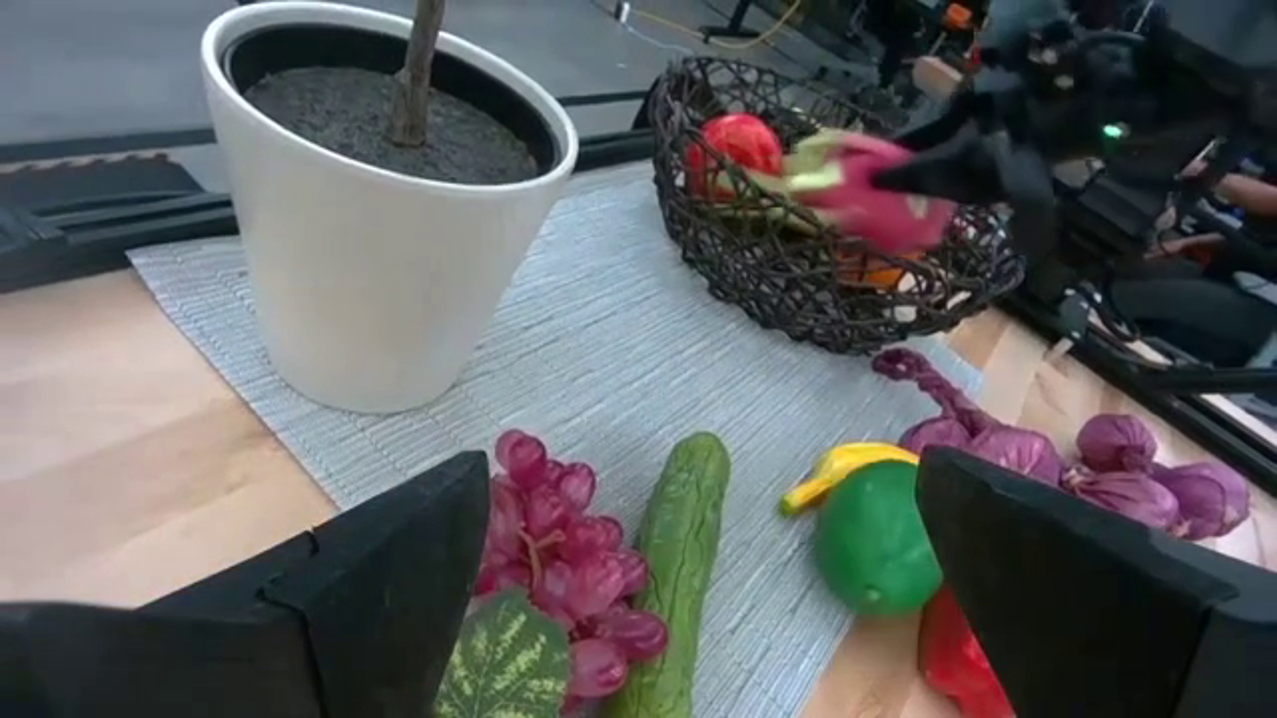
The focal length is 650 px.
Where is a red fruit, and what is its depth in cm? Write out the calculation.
Position in the image: (601, 669)
Endpoints: (571, 668), (627, 668)
Apparent span = 627 - 571 = 56 px
True span ≈ 1.9 cm
Distance = focal length · true span / apparent span = 650 · 1.9 / 56 = 22.1 cm
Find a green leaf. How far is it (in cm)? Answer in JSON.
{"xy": [507, 667], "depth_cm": 19.5}
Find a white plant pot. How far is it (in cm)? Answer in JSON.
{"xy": [388, 250], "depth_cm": 22.3}
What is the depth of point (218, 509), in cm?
24.5
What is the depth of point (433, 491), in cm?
8.6
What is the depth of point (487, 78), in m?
0.294
